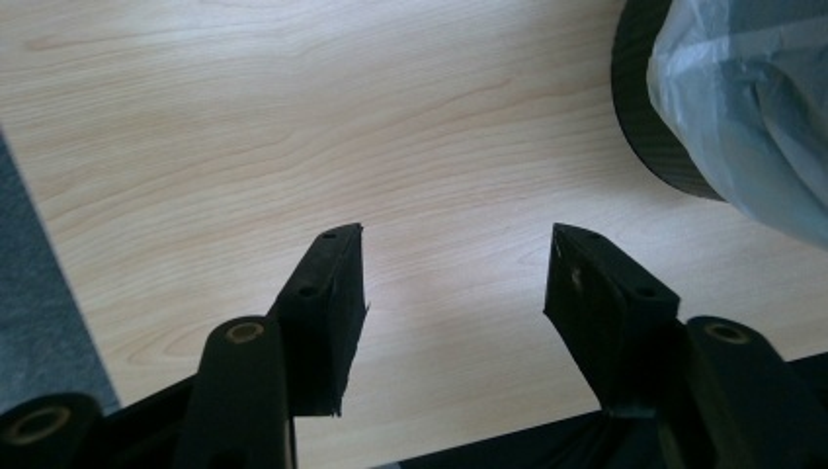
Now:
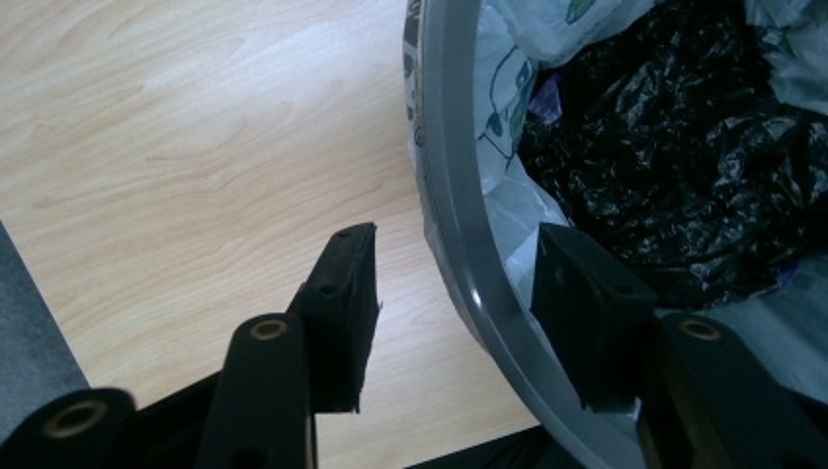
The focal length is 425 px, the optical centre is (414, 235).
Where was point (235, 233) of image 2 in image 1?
[310, 120]
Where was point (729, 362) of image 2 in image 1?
on the gripper
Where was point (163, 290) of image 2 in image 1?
[199, 187]
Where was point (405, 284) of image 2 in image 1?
[519, 211]
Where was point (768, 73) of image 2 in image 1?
out of view
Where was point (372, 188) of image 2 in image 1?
[498, 83]
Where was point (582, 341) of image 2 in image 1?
on the gripper
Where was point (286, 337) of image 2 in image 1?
on the gripper
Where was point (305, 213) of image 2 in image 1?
[408, 105]
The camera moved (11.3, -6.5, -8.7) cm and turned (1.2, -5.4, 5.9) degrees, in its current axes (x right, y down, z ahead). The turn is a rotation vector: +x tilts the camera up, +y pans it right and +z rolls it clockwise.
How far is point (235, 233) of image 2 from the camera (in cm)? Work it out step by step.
In image 1: (310, 120)
Lens distortion: small
Without the rotation = (310, 120) rotated by (-1.2, 5.4, -5.9) degrees = (342, 141)
Parallax in x = 342 - 235 = 107 px
Pixels from centre = 342 - 414 = -72 px
Depth = (focal length · move right - pixels from centre · move ahead) / parallax = (425 · 11.3 - (-72) · (-8.7)) / 107 = (4802.5 - 626.4) / 107 = 4176.1 / 107 = 39.0 cm
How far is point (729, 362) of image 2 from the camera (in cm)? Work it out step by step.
In image 1: it moves with the camera, so can't triangulate
Estimated depth ≈ 6.0 cm
